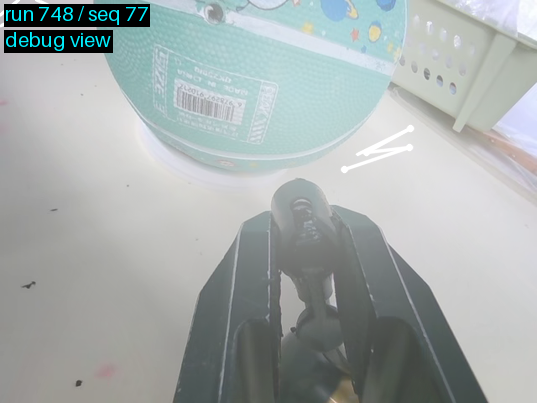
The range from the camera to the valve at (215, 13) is 11.1 cm.
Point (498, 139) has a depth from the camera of 43.3 cm.
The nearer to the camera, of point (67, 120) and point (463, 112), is point (67, 120).
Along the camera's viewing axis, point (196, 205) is 20.3 cm out.
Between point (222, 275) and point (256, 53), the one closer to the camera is point (222, 275).
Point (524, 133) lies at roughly 45.8 cm from the camera.
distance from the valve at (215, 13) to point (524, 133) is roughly 51.7 cm
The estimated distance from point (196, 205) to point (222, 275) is 13.7 cm.
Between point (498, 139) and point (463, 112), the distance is 7.5 cm.
